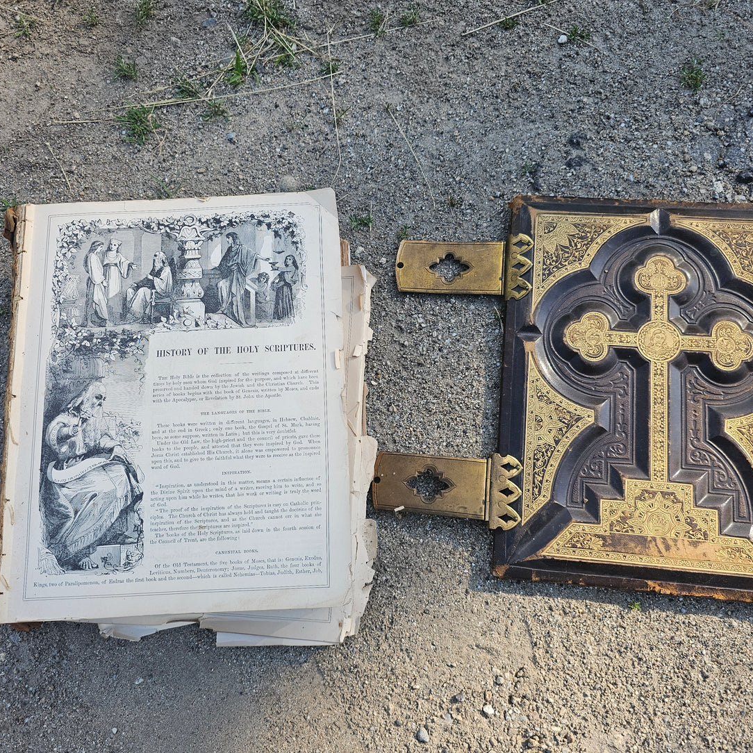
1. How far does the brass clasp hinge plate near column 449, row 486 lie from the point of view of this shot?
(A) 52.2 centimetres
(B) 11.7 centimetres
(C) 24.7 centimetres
A
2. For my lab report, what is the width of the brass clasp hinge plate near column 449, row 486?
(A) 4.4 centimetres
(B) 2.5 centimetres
A
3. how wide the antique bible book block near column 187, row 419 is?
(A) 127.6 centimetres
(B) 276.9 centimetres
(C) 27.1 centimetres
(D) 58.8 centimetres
C
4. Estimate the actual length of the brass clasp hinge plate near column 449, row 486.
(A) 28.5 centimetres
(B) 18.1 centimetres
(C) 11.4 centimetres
C
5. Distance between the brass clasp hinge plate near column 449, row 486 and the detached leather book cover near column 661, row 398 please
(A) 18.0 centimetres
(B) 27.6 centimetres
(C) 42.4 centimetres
A
